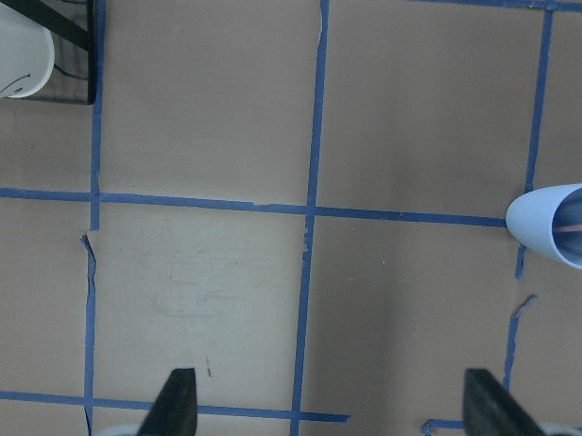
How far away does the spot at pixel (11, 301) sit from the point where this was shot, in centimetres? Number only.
49.5
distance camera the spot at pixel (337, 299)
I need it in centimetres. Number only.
49.3
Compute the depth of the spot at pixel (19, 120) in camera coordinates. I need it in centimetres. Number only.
48.0
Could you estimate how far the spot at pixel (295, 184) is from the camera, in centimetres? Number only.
48.5
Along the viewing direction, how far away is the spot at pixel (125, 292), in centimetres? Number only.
49.4
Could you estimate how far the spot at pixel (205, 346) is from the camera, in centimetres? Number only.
49.8
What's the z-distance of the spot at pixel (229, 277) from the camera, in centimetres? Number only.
49.2
